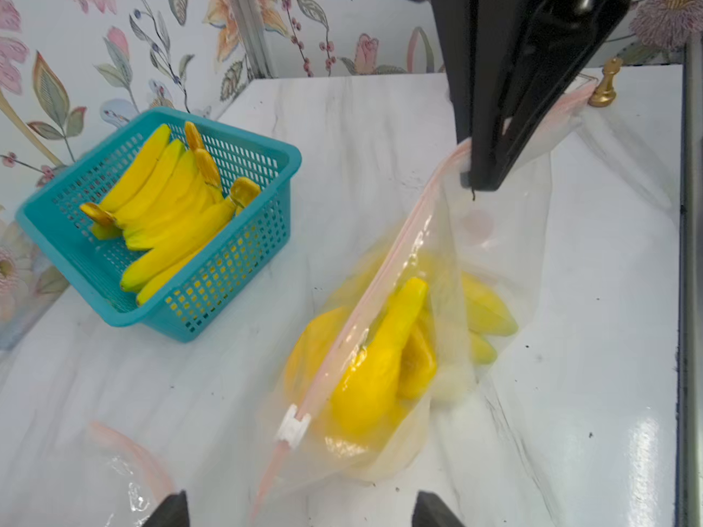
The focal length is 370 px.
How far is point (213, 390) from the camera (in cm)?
38.6
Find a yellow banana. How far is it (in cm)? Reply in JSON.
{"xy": [171, 251], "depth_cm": 41.8}
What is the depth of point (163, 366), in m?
0.420
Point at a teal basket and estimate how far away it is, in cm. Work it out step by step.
Position in the image: (185, 305)
Endpoints: (81, 295), (261, 136)
Size in the image = √((261 − 81)² + (295 − 136)²) = 240 px
Physical size ≈ 26.1 cm
Distance = focal length × physical size ÷ size in the image = 370 × 26.1 ÷ 240 = 40.2 cm
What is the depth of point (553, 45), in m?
0.133
